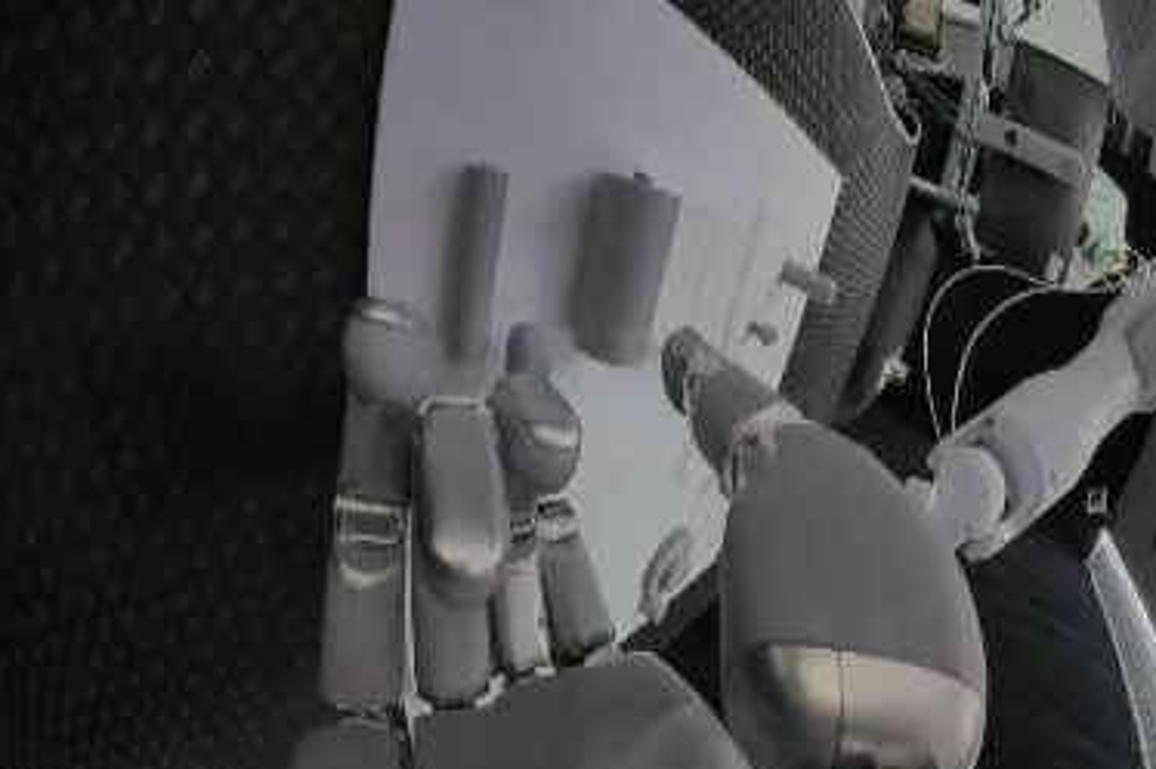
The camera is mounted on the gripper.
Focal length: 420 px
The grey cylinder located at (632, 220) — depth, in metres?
Close to 0.150 metres.
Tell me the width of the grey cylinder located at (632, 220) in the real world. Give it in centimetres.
About 3.6 centimetres, judging by the image.
